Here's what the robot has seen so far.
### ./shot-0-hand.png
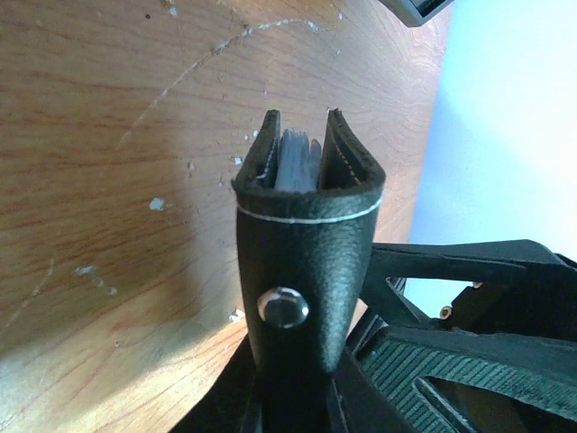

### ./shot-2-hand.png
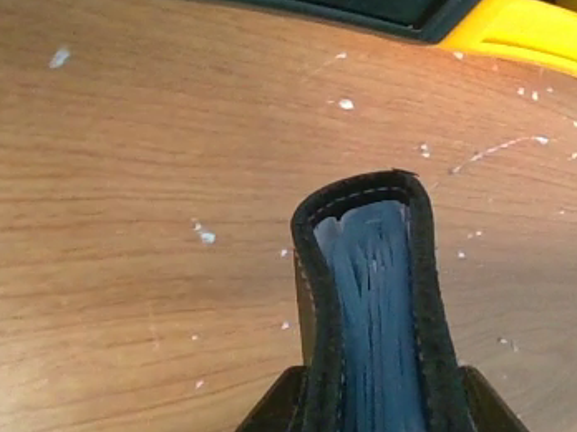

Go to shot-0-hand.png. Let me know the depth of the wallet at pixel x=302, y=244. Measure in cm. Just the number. 4.6
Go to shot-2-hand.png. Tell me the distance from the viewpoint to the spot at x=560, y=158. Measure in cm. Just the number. 33.8
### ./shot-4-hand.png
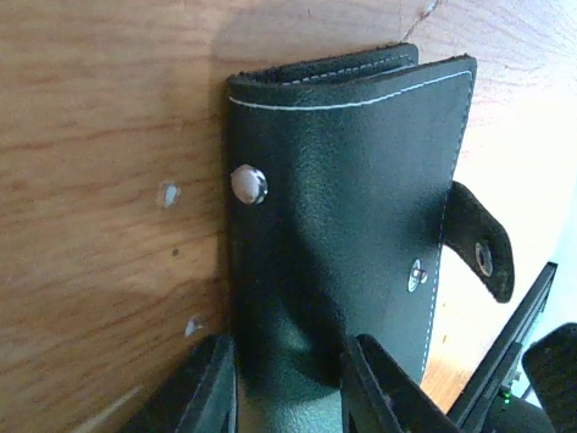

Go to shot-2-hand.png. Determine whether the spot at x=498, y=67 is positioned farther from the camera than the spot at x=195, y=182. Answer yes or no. Yes
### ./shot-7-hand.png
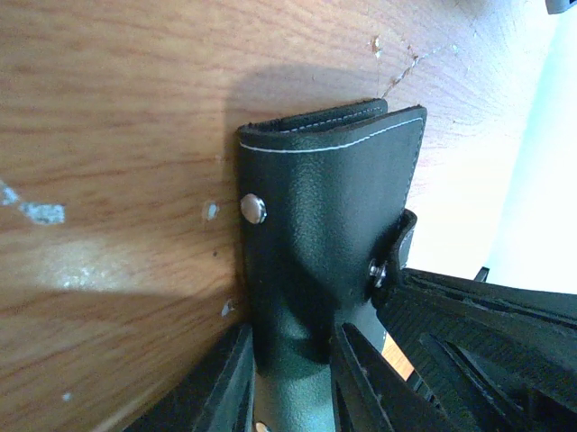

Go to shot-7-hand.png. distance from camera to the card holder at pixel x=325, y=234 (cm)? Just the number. 8.0
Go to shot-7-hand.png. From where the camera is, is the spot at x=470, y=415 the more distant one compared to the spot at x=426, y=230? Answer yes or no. No
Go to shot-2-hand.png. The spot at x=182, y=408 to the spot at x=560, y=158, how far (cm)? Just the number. 23.5
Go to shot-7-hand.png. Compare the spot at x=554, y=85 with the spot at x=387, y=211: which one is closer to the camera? spot at x=387, y=211
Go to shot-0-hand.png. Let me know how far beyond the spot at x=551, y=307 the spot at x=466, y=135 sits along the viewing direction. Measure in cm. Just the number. 45.7
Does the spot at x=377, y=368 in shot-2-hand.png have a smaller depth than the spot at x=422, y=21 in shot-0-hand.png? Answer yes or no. Yes
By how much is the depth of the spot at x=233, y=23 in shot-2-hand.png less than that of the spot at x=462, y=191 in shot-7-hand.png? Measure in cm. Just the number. 7.5
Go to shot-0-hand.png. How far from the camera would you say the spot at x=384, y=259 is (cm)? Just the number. 12.5
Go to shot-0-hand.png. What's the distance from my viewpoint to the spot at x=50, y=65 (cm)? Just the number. 7.3
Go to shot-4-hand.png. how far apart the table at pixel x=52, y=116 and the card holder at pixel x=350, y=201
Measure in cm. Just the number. 4.9
